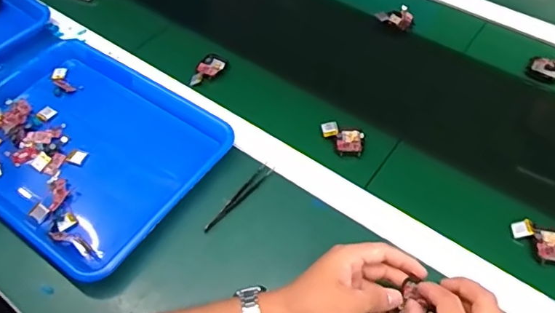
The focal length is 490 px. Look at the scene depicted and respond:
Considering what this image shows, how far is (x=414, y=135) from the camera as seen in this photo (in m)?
1.34

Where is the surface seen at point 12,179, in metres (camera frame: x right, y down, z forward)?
(-0.324, 0.028, 0.586)

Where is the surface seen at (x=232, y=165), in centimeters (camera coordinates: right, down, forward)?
(-5.4, 1.1, 57.5)

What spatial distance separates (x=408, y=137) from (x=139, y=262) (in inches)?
40.08

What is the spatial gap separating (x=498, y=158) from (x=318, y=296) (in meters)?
0.94

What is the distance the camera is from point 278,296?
0.44m

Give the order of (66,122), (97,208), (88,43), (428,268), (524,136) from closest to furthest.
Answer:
(428,268) → (97,208) → (66,122) → (88,43) → (524,136)

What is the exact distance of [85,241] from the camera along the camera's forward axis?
1.729 ft

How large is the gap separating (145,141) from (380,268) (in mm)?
322

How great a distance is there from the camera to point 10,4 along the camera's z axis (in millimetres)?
770

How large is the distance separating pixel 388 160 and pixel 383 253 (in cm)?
17.9

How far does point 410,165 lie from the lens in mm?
610

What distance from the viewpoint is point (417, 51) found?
131.2 cm

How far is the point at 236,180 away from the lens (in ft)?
1.86

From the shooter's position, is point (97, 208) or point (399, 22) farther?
point (399, 22)

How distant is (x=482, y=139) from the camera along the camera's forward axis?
1.24 m

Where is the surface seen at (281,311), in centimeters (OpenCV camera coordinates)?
(0.4, 13.6, 43.2)

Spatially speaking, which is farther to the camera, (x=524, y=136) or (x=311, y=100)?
(x=524, y=136)

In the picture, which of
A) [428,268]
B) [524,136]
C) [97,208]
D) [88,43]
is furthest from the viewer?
[524,136]

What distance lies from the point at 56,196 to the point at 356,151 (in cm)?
36.1

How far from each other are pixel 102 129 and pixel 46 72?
146 mm

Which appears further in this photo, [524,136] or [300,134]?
[524,136]

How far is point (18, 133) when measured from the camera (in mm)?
611
